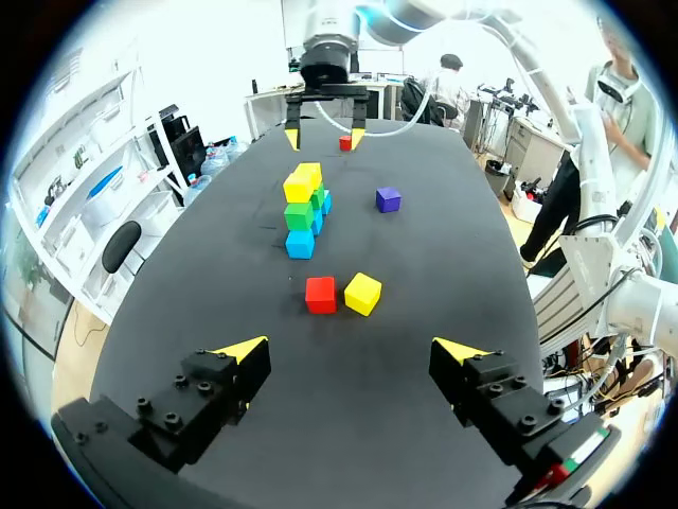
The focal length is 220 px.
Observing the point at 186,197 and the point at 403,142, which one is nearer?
the point at 403,142

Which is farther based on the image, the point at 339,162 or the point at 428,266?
the point at 339,162

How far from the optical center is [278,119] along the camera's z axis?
284.9 cm

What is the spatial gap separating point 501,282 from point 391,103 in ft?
8.609

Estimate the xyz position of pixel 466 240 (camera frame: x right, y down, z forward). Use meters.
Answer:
(0.186, -0.030, 0.319)

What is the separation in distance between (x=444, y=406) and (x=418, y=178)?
41.4cm

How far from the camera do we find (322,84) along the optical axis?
26.9 centimetres

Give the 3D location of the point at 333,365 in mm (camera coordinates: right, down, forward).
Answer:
(-17, 110, 214)

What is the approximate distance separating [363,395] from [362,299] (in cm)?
10.1

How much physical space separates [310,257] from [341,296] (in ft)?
0.243

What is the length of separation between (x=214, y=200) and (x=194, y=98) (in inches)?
88.55

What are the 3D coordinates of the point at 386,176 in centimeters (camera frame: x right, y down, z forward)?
(7.7, -17.3, 43.9)

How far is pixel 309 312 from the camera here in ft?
0.837

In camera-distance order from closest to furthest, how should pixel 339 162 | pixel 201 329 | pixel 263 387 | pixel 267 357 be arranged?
pixel 267 357, pixel 263 387, pixel 201 329, pixel 339 162

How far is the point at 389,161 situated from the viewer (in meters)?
0.483

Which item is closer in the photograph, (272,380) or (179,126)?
(272,380)

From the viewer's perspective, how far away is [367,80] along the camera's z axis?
206.7cm

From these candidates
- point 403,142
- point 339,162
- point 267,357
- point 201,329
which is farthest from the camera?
point 403,142

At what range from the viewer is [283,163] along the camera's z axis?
0.500 metres

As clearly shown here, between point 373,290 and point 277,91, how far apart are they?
288.5 centimetres

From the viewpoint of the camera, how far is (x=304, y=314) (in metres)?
0.254

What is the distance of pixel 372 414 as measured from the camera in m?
0.179

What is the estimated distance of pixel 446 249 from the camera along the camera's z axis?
30.7 cm
